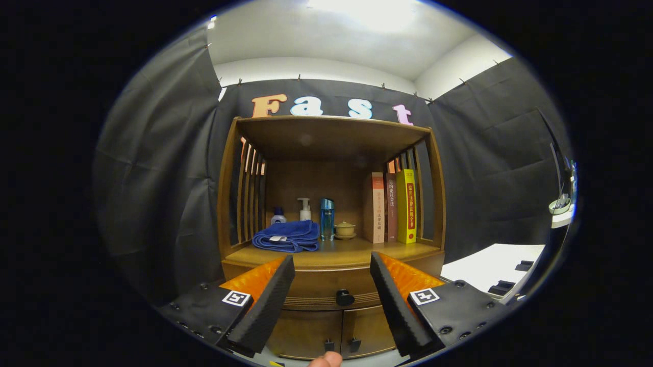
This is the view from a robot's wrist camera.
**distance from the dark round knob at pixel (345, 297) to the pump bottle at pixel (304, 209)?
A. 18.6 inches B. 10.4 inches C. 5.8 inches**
A

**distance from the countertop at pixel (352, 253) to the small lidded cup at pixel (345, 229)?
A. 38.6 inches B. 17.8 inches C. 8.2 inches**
C

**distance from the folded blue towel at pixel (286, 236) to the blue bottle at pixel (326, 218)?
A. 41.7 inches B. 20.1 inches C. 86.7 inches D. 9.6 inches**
D

